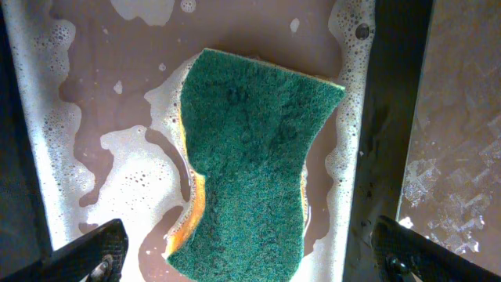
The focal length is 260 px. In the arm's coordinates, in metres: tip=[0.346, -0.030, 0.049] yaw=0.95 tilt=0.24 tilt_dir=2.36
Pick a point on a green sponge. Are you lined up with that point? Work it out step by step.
Green sponge: at (250, 157)
Where the gripper would land: (247, 202)
Gap right in the image ≈ 0.001 m
Gap up in the image ≈ 0.022 m
Image right, in the arm's axes = (cos(yaw), sin(yaw)) = (cos(0.95), sin(0.95)) = (0.582, 0.813)
Image up, in the arm's axes = (-sin(yaw), cos(yaw)) = (-0.813, 0.582)
Move = gap right * image right + gap up * image up = 0.001 * (0.582, 0.813) + 0.022 * (-0.813, 0.582) = (-0.017, 0.014) m
New position = tip + move = (0.346, -0.030) + (-0.017, 0.014) = (0.329, -0.016) m
Length of the move = sqrt((-0.017)^2 + 0.014^2) = 0.022 m
Lined up (within 0.02 m)? 0.022 >= 0.02, so no
